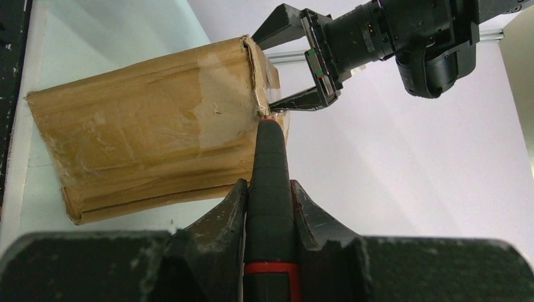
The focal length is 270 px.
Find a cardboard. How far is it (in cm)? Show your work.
Pixel: (147, 126)
Endpoints: (145, 61), (183, 201)
Size in the image = sqrt((183 - 145)^2 + (201 - 61)^2) = 145 px
Real size: about 12.6 cm
Depth = focal length * real size / size in the image = 270 * 12.6 / 145 = 23.5 cm
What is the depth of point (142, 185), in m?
0.253
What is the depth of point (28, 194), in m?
0.236
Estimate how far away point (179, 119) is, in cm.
23.4
